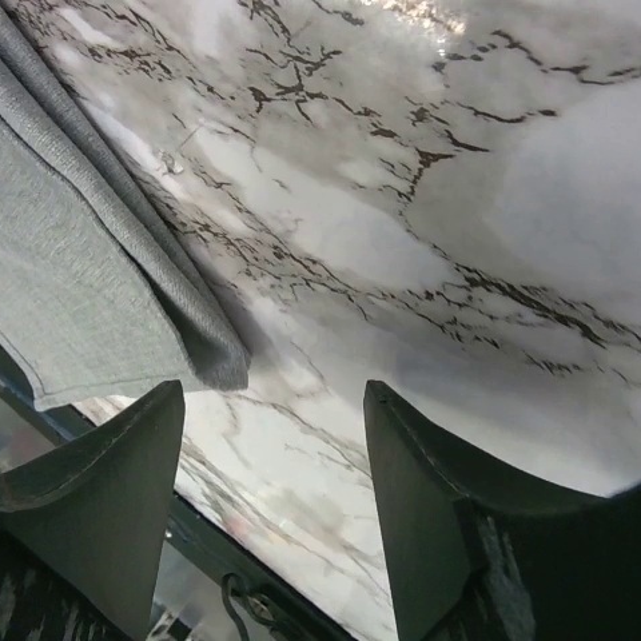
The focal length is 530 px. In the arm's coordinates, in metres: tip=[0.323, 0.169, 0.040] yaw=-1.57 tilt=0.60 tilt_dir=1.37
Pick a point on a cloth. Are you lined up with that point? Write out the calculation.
Cloth: at (15, 196)
Where the gripper would land, going straight down: (318, 339)
Offset right in the picture ≈ -0.140 m
Offset up in the picture ≈ 0.011 m
Picture right, in the arm's axes = (cos(yaw), sin(yaw)) = (cos(-1.57), sin(-1.57)) = (0.001, -1.000)
Picture up, in the arm's axes = (-sin(yaw), cos(yaw)) = (1.000, 0.001)
Move = offset right × picture right + offset up × picture up = -0.140 × (0.001, -1.000) + 0.011 × (1.000, 0.001) = (0.011, 0.140) m
Target = tip + move = (0.323, 0.169) + (0.011, 0.140) = (0.334, 0.309) m
Distance to move = √(0.011² + 0.140²) = 0.140 m
Lined up (within 0.02 m)? 0.140 ≥ 0.02, so no
